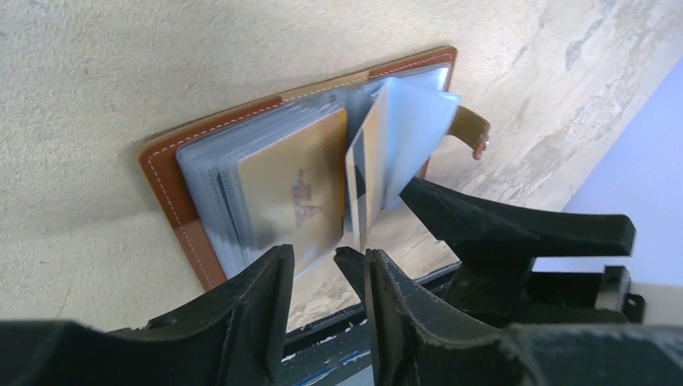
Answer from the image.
Q: how far is the gold card at pixel (292, 173) off the gripper centerline, left or right, in centimetres?
A: left by 1.4 cm
Q: How far ahead along the tool axis is the gold card at pixel (292, 173) from the TCP, in centimetres?
A: roughly 2.1 cm
